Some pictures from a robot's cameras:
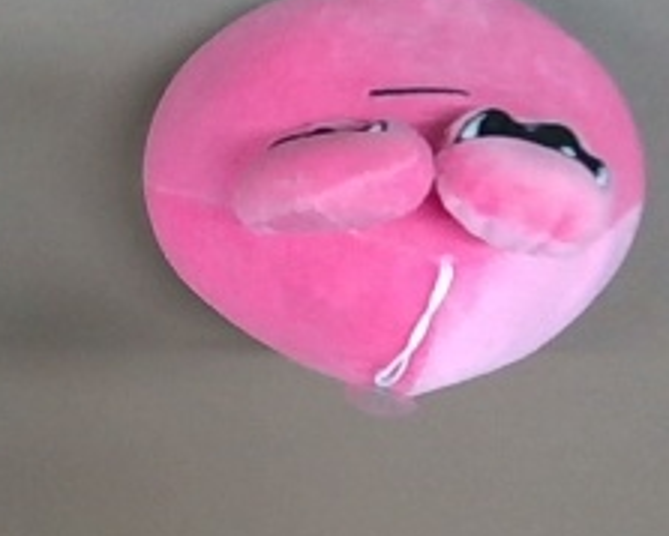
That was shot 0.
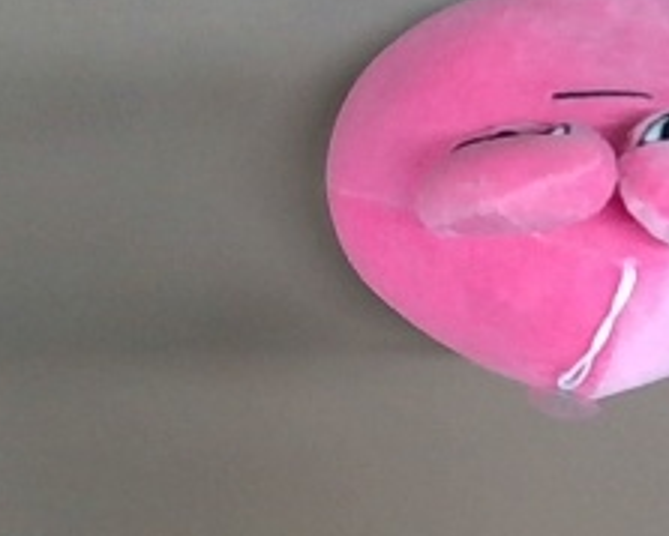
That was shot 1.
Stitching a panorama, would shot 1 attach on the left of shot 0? yes
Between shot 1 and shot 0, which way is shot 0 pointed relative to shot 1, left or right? right
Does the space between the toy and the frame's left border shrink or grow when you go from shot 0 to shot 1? grow
